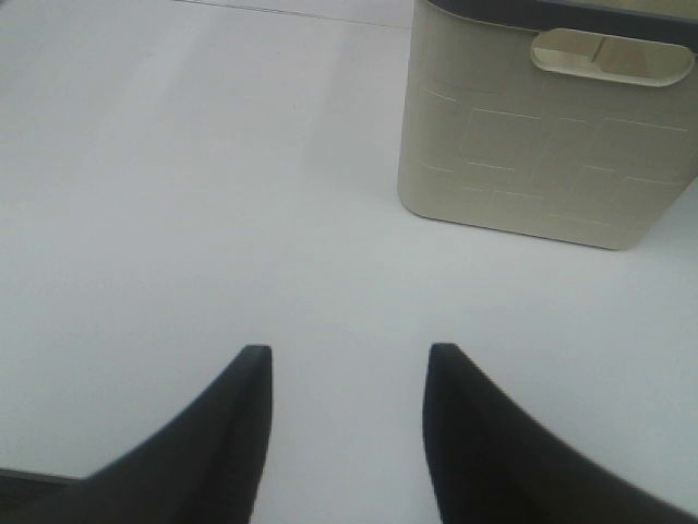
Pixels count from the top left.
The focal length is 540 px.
Q1. Seen from the camera, which is farther off, the spot at 121,399 or the spot at 375,149? Reply in plain English.
A1. The spot at 375,149 is farther.

Q2. Seen from the camera, which is farther off, the spot at 675,356 or the spot at 147,111? Reply in plain English.
A2. The spot at 147,111 is farther.

Q3. Seen from the camera, which is farther off, the spot at 156,156 or the spot at 527,142? Reply in plain English.
A3. The spot at 156,156 is farther.

Q4. How far back from the lens is the spot at 268,240, in inches? Reply in plain English.
A4. That's 18.3 inches.

